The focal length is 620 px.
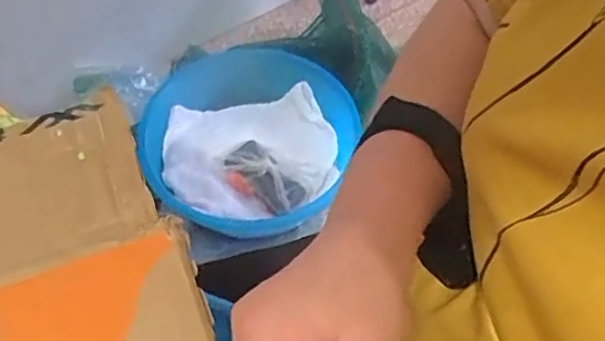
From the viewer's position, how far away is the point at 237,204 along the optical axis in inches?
43.92

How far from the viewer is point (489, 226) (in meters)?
0.287

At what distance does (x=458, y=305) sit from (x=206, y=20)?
120.7 centimetres

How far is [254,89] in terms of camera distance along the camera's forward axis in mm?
1309

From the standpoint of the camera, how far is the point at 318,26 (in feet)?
4.779

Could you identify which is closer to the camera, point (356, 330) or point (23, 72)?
point (356, 330)

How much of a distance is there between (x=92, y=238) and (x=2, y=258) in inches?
1.99

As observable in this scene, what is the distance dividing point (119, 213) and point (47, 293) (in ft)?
0.196

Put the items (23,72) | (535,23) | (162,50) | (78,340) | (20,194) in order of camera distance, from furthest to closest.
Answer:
(162,50), (23,72), (20,194), (78,340), (535,23)

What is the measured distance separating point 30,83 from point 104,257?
101.5 cm

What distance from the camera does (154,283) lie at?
33.9cm

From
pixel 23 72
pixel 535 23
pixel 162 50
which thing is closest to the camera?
pixel 535 23

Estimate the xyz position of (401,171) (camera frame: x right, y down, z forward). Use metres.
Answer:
(0.050, 0.000, 0.324)

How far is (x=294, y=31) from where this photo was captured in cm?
153.7

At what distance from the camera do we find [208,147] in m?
1.218

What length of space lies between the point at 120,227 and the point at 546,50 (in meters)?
0.240

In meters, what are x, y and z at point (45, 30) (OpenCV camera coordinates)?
(-0.492, -0.269, 1.145)

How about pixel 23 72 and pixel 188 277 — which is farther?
pixel 23 72

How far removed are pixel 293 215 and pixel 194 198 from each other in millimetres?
214

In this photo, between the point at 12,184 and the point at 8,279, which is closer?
the point at 8,279

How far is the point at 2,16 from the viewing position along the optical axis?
105.4 cm

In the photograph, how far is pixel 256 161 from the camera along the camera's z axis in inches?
46.31

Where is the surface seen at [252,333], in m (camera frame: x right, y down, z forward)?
(-0.022, 0.069, 0.266)
